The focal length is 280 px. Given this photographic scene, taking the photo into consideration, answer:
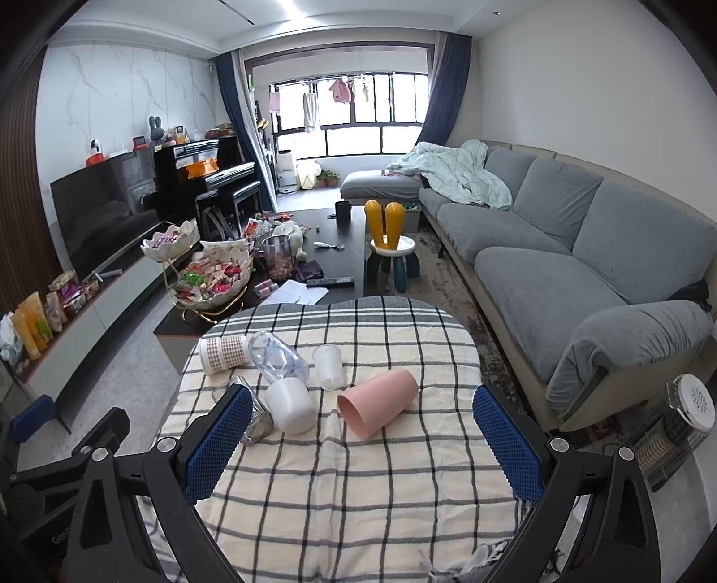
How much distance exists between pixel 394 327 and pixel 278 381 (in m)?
0.271

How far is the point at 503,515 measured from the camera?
0.247m

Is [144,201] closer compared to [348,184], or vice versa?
[144,201]

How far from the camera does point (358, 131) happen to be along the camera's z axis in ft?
12.876

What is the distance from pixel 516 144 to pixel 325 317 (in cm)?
253.6

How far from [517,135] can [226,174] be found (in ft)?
9.159

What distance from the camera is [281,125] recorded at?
3661mm

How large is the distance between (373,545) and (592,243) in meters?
1.420

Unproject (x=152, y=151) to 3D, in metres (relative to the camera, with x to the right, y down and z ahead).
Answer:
(-1.836, -1.366, 1.581)

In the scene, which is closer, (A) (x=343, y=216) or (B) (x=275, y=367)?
(B) (x=275, y=367)

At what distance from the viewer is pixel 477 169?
2.024 m

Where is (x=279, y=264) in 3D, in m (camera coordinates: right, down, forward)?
(-0.284, -0.151, 0.904)

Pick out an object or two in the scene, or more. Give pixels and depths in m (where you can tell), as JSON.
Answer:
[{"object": "brown-patterned paper cup", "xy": [223, 354], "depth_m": 0.448}, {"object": "small heater", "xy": [672, 430]}, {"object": "grey sofa", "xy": [559, 250], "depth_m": 1.133}, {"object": "pink cup", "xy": [376, 406], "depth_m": 0.348}, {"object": "square clear glass", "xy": [257, 419]}, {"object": "small clear plastic cup", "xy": [328, 367]}]

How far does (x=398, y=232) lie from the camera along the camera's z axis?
54.77 inches

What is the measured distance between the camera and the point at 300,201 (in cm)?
359.0

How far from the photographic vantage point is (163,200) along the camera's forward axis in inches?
74.98

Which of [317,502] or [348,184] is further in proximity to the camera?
[348,184]

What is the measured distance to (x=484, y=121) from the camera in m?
2.435
